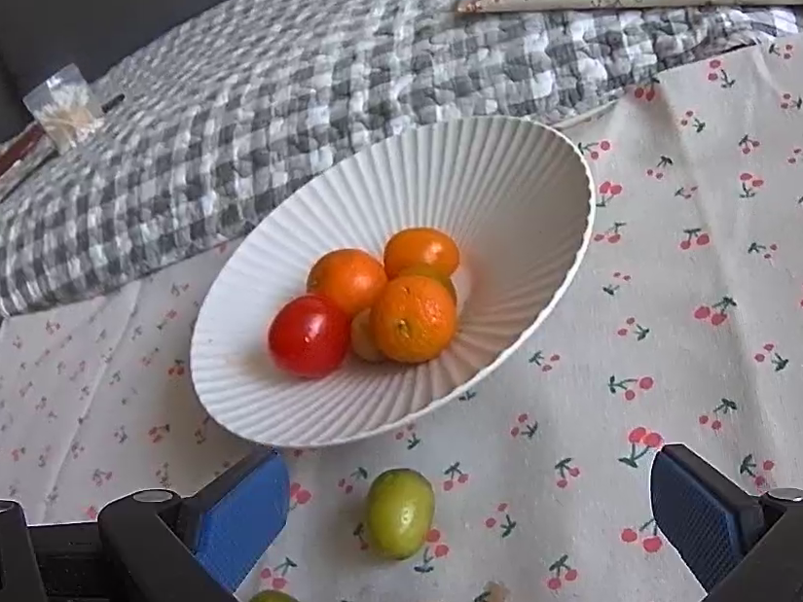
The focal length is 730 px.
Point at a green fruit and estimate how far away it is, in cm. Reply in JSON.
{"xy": [397, 510], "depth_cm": 25.9}
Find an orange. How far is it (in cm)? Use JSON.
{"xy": [413, 320], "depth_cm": 29.8}
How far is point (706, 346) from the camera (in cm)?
27.7
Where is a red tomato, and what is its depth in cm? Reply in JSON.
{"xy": [310, 334], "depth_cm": 31.8}
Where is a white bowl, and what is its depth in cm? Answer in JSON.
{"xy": [505, 185], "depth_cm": 36.8}
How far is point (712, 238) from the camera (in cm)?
31.4
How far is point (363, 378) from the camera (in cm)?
32.5
